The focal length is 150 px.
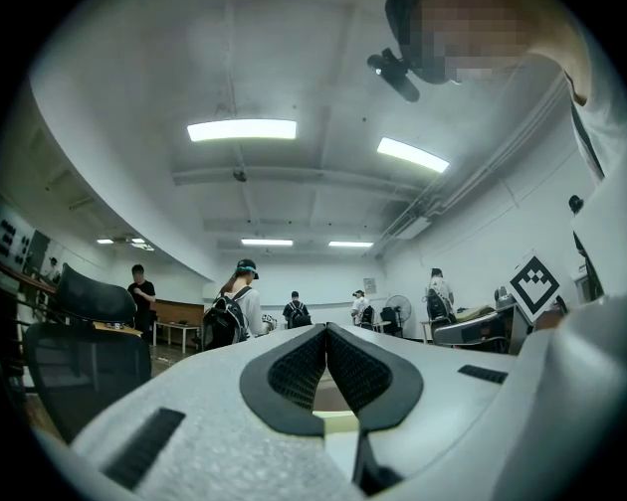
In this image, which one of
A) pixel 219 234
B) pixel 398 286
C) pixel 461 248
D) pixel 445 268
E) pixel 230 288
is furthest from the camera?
pixel 398 286

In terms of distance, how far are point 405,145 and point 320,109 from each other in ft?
4.285

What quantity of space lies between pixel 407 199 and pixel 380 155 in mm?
1209

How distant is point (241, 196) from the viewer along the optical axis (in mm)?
3008

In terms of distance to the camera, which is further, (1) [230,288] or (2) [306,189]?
(2) [306,189]

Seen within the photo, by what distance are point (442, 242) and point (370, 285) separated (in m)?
2.764

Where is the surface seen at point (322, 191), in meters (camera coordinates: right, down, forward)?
(0.192, -1.252, 3.050)

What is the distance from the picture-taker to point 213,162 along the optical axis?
2253 mm

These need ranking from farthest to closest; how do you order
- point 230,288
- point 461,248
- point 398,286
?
point 398,286 > point 461,248 > point 230,288

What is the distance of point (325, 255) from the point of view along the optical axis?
203.05 inches

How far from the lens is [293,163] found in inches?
98.96

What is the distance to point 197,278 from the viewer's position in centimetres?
414.4

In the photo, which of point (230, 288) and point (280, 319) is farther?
point (280, 319)

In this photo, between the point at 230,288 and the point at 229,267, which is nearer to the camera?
the point at 230,288

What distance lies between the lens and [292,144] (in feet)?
7.200

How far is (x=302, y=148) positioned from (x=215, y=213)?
2618 millimetres

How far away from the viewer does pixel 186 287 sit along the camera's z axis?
13.035 feet

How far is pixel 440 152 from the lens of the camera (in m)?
2.085

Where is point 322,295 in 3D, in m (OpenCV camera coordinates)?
(0.293, 1.442, 4.668)

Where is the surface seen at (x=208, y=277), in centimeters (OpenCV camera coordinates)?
(-298.2, 77.3, 380.5)

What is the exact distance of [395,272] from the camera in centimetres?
464.8

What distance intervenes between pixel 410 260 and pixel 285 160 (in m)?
4.208

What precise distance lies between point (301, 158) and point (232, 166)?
1.269 metres
